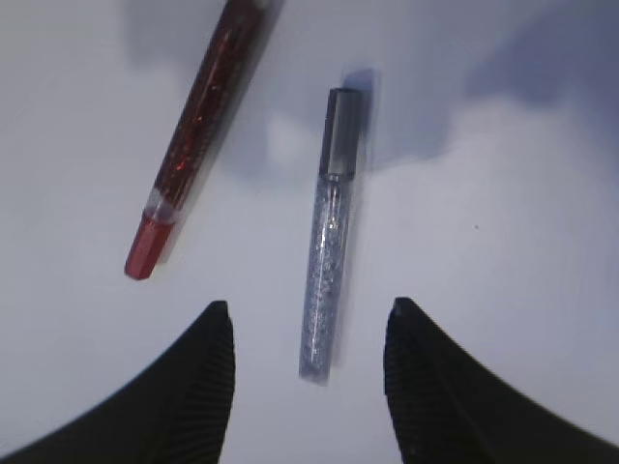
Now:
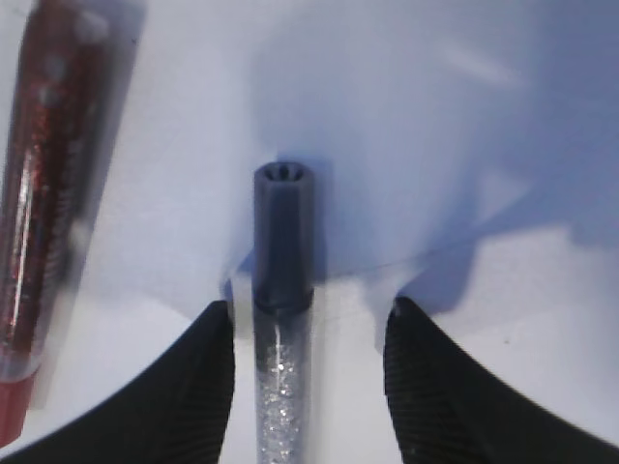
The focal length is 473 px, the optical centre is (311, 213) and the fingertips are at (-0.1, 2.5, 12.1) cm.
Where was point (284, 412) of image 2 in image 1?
[328, 256]
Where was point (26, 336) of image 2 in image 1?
[179, 188]
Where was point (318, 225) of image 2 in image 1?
[363, 131]
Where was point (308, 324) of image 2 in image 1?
[350, 192]
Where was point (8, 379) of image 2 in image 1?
[157, 220]
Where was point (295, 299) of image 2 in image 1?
[343, 172]
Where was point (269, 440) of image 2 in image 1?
[315, 278]
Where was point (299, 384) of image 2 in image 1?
[339, 236]
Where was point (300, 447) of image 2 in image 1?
[335, 290]
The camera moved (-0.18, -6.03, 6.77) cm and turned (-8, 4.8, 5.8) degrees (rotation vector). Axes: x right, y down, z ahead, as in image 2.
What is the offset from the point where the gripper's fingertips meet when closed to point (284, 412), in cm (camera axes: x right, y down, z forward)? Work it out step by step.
Match in image 1: (328, 256)
Lens distortion: small
Without the rotation = (328, 256) rotated by (8, -4.8, -5.8) degrees = (289, 190)
Disparity in y = 190 − 412 = -222 px
Pixels from centre = 190 − 213 = -23 px
Depth = (focal length × move down − pixels from centre × move ahead) ÷ disparity = (473 × (-6.03) − (-23) × 6.77) ÷ (-222) = (-2852.19 − (-155.71)) ÷ (-222) = -2696.48 ÷ (-222) = 12.1 cm
Right of the camera = (x − centre x) × depth ÷ focal length = (284 − 311) × 12.1 ÷ 473 = -0.7 cm
Down from the camera = (y − centre y) × depth ÷ focal length = (412 − 213) × 12.1 ÷ 473 = 5.1 cm
From the fingertips = (right, down, depth) − fingertips = (-0.7, 5.1, 12.1) − (-0.1, 2.5, 12.1) = (-0.6, 2.6, 0.0) cm
Would closing now pinch that exact spot? no
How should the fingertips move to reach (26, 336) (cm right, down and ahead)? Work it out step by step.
Match in image 1: (179, 188)
Lens distortion: small
Without the rotation = (179, 188) rotated by (8, -4.8, -5.8) degrees = (127, 136)
Disparity in y = 136 − 336 = -200 px
Pixels from centre = 136 − 213 = -77 px
Depth = (focal length × move down − pixels from centre × move ahead) ÷ disparity = (473 × (-6.03) − (-77) × 6.77) ÷ (-200) = (-2852.19 − (-521.29)) ÷ (-200) = -2330.9 ÷ (-200) = 11.7 cm
Right of the camera = (x − centre x) × depth ÷ focal length = (26 − 311) × 11.7 ÷ 473 = -7.0 cm
Down from the camera = (y − centre y) × depth ÷ focal length = (336 − 213) × 11.7 ÷ 473 = 3.0 cm
From the fingertips = (right, down, depth) − fingertips = (-7.0, 3.0, 11.7) − (-0.1, 2.5, 12.1) = (-6.9, 0.5, -0.4) cm
Would closing now pinch that exact spot? no
